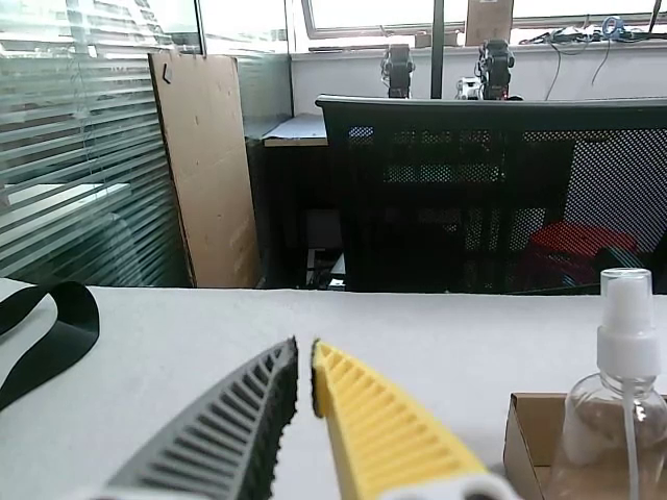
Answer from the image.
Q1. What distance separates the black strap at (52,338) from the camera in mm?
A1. 420 mm.

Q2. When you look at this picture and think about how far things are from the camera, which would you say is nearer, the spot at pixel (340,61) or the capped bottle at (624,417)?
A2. The capped bottle at (624,417).

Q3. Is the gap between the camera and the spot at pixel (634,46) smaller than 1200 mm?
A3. No.

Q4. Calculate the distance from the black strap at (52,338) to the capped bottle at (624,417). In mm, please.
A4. 430 mm.

